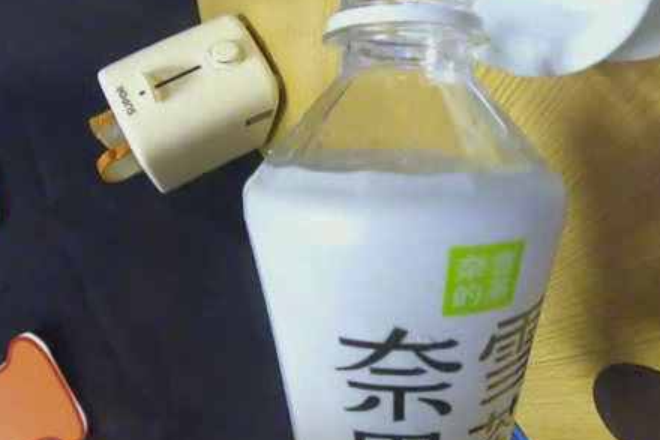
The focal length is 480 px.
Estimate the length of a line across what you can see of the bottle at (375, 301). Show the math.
Real span ≈ 5.0 cm
Opposite edges: (271, 321), (551, 268)
Span in the image = √((551 - 271)² + (321 - 268)²) = 285 px
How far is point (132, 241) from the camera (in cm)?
54.4
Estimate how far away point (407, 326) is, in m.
0.07
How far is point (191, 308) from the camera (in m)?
0.53
